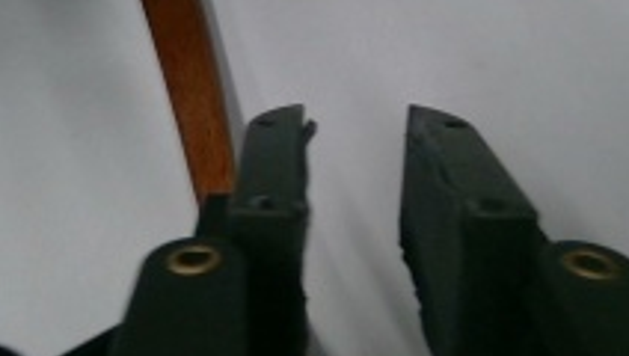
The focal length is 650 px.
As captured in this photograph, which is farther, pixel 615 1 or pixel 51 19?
pixel 51 19

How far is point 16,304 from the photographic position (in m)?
0.152

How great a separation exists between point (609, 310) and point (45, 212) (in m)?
0.135

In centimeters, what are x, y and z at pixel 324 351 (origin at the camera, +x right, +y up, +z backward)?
(0.2, -3.5, -13.5)

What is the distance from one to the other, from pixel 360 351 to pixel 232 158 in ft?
0.160

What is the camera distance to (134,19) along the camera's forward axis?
6.89 inches

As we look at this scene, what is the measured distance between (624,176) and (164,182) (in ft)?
0.333

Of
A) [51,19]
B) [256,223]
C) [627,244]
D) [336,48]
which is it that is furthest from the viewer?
[51,19]

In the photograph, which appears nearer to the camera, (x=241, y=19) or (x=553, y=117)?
(x=553, y=117)

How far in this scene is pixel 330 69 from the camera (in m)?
0.157

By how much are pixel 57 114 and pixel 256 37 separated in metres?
0.057

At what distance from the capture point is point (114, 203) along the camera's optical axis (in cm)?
15.6

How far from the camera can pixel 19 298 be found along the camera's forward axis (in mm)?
153

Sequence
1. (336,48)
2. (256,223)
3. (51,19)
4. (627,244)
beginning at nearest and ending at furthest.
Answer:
(256,223)
(627,244)
(336,48)
(51,19)

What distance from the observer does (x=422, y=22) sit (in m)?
0.156

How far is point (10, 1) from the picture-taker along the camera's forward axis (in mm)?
188

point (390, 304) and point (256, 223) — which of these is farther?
point (390, 304)

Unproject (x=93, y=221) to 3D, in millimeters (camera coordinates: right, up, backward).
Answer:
(-53, -10, -156)

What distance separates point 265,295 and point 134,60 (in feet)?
0.388

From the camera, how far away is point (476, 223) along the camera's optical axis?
0.070 metres

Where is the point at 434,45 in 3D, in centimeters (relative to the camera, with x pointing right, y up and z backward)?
(2.9, 3.2, -15.3)

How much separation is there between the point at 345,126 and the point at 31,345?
0.286 ft

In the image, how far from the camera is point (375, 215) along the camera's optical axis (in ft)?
0.467
